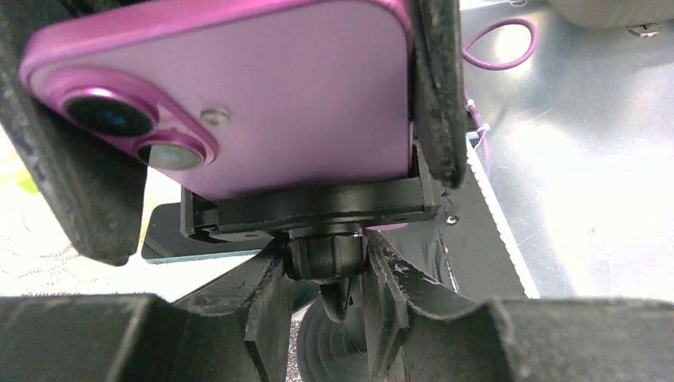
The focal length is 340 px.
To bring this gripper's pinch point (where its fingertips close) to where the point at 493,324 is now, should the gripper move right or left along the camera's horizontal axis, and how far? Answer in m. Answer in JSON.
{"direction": "right", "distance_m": 0.017}

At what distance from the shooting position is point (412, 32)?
0.057m

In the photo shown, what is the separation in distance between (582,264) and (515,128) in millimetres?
175

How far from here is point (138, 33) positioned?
5.1cm

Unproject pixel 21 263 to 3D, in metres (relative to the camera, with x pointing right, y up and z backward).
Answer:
(-0.361, -0.079, -0.385)

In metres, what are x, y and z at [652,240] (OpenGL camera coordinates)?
(0.293, -0.043, -0.316)

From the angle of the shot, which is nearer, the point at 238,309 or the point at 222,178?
the point at 238,309

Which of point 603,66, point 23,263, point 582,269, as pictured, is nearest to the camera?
point 582,269

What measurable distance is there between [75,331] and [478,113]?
1.513 feet

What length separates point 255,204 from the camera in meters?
0.110

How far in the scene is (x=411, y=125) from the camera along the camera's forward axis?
8.2 cm

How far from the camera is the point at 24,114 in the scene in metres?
0.063

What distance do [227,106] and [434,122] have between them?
0.041 meters

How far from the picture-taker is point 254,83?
65mm

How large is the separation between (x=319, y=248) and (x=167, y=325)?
81 mm

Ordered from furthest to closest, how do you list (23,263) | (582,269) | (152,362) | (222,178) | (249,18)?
(23,263)
(582,269)
(222,178)
(249,18)
(152,362)

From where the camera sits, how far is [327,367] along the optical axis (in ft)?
0.890

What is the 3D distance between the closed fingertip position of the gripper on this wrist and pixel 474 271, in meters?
0.220

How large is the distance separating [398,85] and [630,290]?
13.71 inches

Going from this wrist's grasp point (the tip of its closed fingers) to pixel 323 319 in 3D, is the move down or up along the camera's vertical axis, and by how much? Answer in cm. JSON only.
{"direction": "down", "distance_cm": 8.7}

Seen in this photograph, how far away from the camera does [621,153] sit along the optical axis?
37.3 centimetres

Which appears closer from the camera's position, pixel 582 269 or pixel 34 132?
pixel 34 132

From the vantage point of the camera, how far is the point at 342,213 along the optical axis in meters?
0.106

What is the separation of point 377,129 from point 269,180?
38mm

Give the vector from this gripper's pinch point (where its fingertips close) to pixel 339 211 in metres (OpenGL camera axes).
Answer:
(0.003, 0.014, 0.044)

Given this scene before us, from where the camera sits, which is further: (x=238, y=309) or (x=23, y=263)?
(x=23, y=263)

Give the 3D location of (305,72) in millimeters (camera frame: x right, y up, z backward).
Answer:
(-6, 23, -65)
